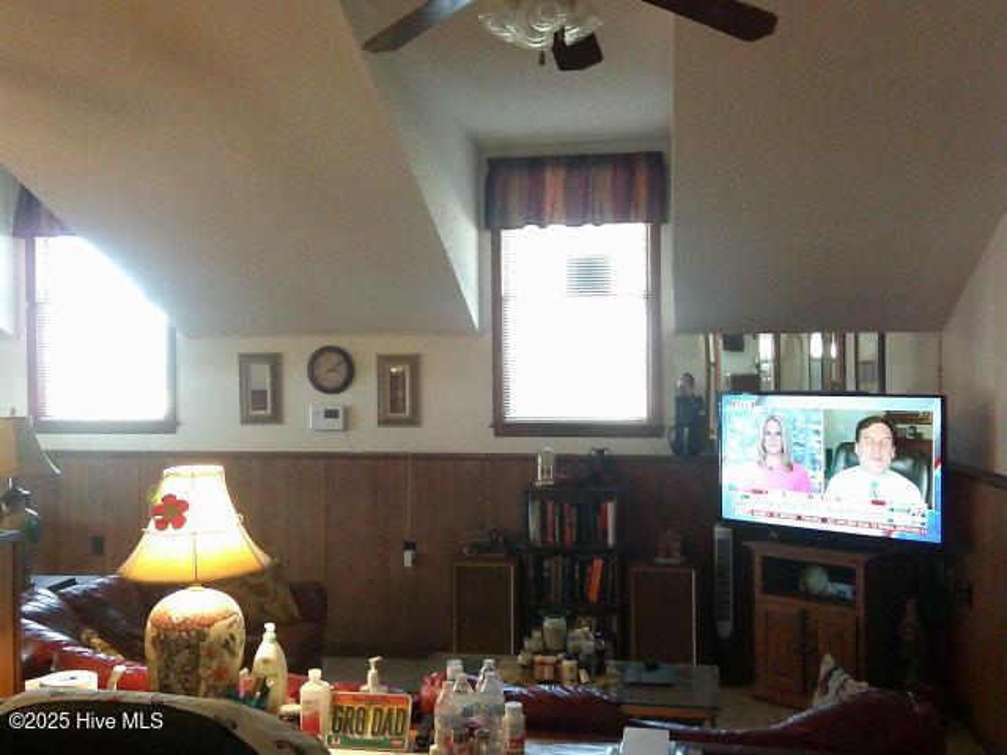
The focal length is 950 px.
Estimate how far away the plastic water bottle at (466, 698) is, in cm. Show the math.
Opposite edges: (461, 672), (471, 724)
Physical span: about 11.9 cm
Span in pixels = sqrt((471 - 461)^2 + (724 - 672)^2) = 53 px
Depth = focal length * physical span / span in pixels = 950 * 11.9 / 53 = 213.3 cm
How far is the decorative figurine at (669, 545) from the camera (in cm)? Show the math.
Opposite edges: (670, 528), (670, 563)
Physical span: about 20.0 cm
Span in pixels = 563 - 528 = 35 px
Depth = focal length * physical span / span in pixels = 950 * 20.0 / 35 = 542.9 cm
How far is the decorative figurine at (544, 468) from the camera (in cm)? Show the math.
Opposite edges: (546, 446), (545, 486)
Physical span: about 22.2 cm
Span in pixels = sqrt((546 - 545)^2 + (486 - 446)^2) = 40 px
Depth = focal length * physical span / span in pixels = 950 * 22.2 / 40 = 527.2 cm
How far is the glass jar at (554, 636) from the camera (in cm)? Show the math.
Opposite edges: (554, 614), (555, 653)
Physical span: about 17.2 cm
Span in pixels = sqrt((555 - 554)^2 + (653 - 614)^2) = 39 px
Depth = focal length * physical span / span in pixels = 950 * 17.2 / 39 = 419.0 cm
